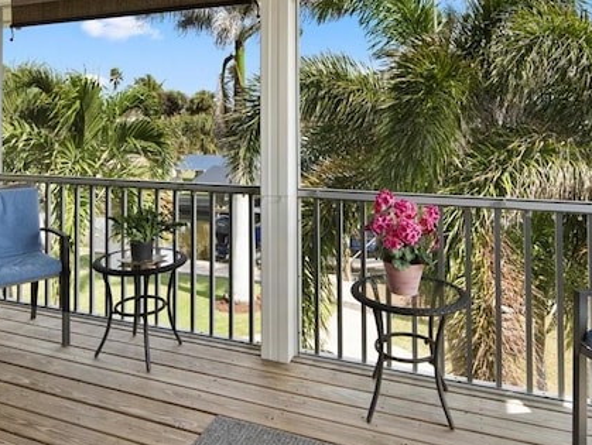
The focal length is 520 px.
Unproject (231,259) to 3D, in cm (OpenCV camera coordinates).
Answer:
(-46, 25, 368)

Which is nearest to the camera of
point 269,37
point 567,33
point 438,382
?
point 438,382

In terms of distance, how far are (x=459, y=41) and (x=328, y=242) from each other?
2251mm

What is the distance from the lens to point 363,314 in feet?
9.71

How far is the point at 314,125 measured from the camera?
5216 mm

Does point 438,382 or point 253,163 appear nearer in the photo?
point 438,382

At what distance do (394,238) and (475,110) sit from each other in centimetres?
300

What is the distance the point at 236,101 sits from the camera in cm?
517

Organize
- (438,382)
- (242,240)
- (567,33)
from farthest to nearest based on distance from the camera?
(242,240) > (567,33) > (438,382)

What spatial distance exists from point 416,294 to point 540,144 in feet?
9.94

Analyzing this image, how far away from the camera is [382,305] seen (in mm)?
2352

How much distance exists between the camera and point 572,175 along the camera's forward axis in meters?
4.68

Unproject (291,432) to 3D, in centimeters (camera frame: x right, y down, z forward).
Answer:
(-2, 91, 234)

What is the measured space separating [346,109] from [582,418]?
3.41 m

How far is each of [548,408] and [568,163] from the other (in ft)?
9.02

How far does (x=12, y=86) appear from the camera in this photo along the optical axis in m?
4.81

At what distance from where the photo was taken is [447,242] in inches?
185

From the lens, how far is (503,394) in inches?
109

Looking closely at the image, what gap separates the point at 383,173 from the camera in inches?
189

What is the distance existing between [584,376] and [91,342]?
8.80ft

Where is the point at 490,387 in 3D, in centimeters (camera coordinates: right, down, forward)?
(100, 84, 282)

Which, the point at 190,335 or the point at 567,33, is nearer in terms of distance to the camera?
the point at 190,335

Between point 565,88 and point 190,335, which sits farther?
point 565,88
